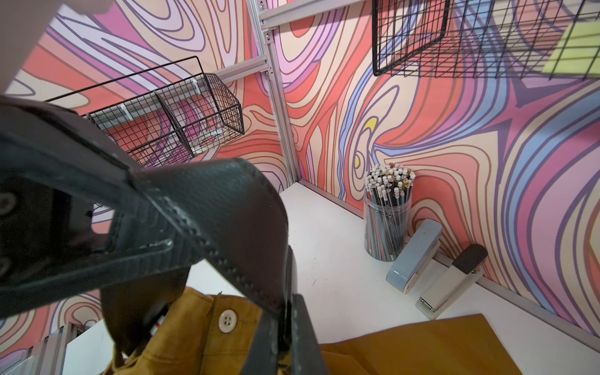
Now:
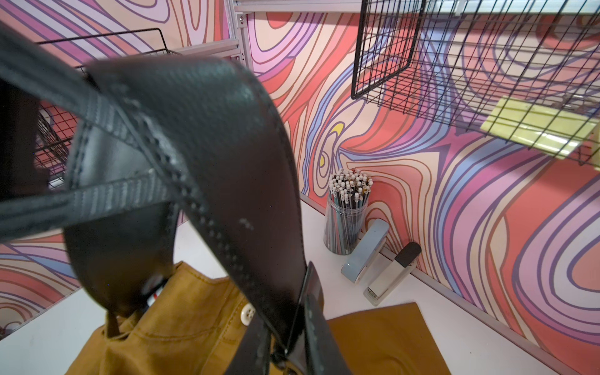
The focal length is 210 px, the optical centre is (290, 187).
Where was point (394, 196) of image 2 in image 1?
[445, 191]
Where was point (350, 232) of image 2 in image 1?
[393, 234]
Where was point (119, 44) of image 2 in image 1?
[165, 74]
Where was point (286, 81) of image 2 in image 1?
[313, 85]
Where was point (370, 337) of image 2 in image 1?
[428, 357]
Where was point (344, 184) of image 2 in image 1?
[381, 179]
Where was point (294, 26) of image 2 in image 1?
[317, 30]
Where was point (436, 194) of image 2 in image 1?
[500, 183]
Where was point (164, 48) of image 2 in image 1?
[201, 72]
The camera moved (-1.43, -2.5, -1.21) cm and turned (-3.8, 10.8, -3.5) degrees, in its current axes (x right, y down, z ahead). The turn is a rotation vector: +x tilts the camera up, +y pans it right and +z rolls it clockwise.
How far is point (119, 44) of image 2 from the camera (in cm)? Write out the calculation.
In image 1: (165, 74)
Lens distortion: small, but non-square pixels can throw off triangulation
Depth ≈ 40.8 cm
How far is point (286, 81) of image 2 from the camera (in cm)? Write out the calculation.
In image 1: (313, 85)
Lens distortion: small, but non-square pixels can throw off triangulation
Depth ≈ 53.8 cm
